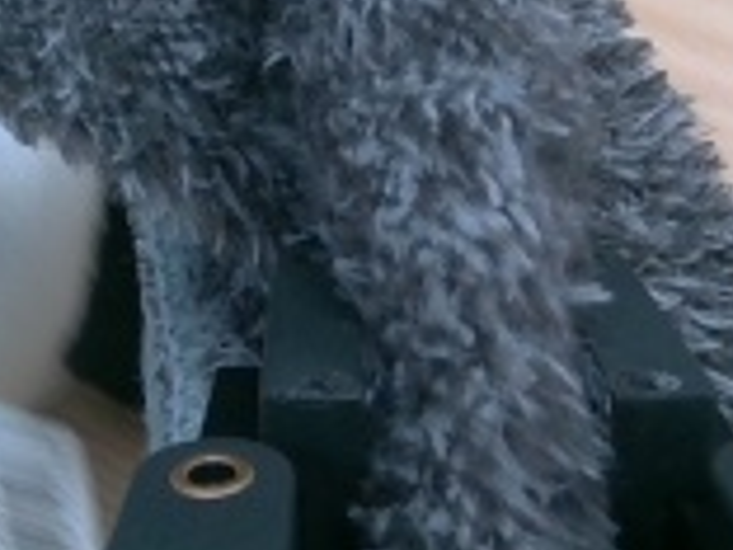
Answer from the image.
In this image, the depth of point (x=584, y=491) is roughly 8 cm.
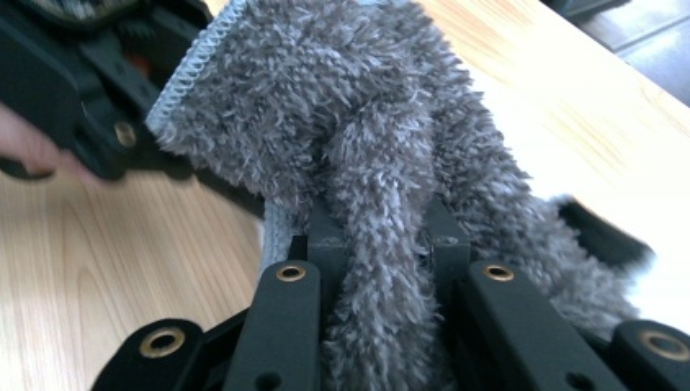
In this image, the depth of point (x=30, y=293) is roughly 19 cm.
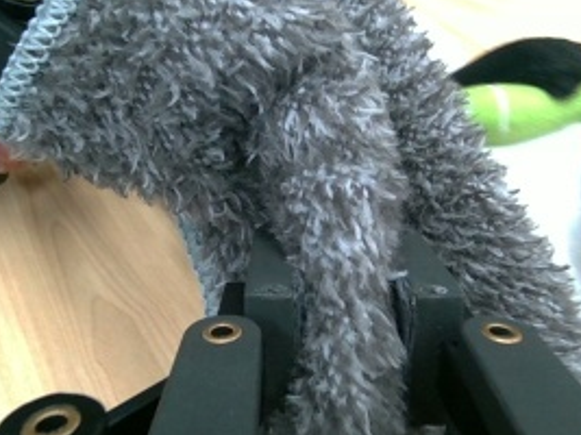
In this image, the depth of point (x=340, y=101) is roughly 9 cm.
